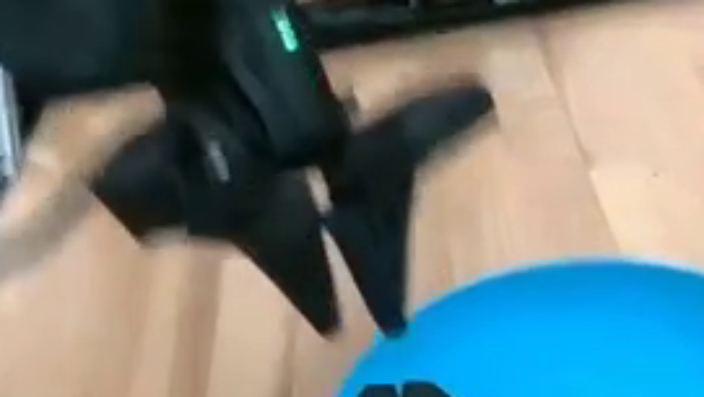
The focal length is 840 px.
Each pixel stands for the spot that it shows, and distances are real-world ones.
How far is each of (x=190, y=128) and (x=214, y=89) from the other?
1.9 centimetres

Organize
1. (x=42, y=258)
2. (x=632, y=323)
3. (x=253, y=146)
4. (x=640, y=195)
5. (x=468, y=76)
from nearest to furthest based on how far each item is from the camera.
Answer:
1. (x=253, y=146)
2. (x=632, y=323)
3. (x=640, y=195)
4. (x=42, y=258)
5. (x=468, y=76)

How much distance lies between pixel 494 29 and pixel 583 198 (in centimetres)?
22.1

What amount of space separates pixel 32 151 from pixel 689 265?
493mm

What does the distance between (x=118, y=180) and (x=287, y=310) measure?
0.191 metres

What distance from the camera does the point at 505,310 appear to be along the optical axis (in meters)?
0.426

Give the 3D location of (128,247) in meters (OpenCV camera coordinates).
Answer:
(-0.148, 0.033, 0.549)

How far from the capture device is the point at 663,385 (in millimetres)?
384

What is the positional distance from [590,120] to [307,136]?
12.38 inches

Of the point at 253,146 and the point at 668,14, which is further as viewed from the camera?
the point at 668,14

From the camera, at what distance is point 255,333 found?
1.534ft

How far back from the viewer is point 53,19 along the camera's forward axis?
0.261 m

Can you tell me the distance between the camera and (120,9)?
0.846ft

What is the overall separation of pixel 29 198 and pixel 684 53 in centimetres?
48.7

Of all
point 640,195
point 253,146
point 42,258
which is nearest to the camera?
point 253,146

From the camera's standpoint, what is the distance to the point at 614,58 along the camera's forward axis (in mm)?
625

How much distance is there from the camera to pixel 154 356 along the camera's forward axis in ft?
1.534

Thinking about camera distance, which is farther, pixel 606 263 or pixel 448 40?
pixel 448 40

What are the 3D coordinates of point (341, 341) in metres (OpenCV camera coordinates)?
(-0.006, 0.078, 0.453)

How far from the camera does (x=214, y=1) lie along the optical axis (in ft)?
0.985

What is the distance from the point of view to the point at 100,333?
0.489 m

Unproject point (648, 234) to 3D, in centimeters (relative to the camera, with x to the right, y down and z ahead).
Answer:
(16.6, 2.1, 47.7)

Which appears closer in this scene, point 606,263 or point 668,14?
point 606,263
